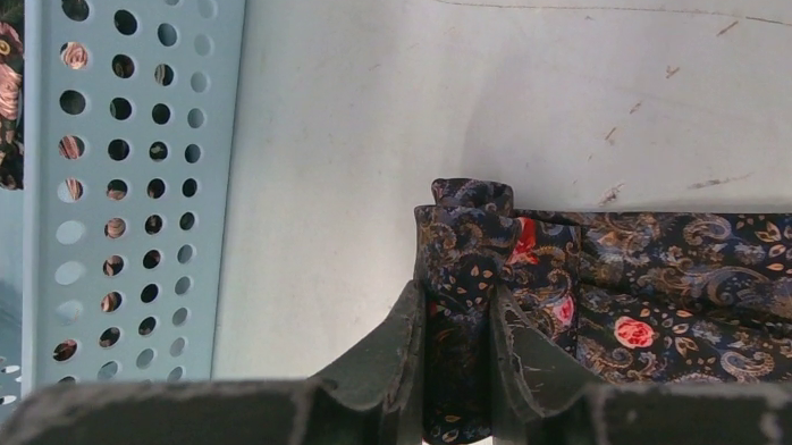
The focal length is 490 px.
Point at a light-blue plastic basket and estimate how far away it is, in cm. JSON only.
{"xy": [144, 342], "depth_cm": 20.6}
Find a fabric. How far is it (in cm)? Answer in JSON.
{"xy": [676, 296], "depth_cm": 16.0}
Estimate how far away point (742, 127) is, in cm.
15.0
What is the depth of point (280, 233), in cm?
22.4
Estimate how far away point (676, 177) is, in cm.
15.9
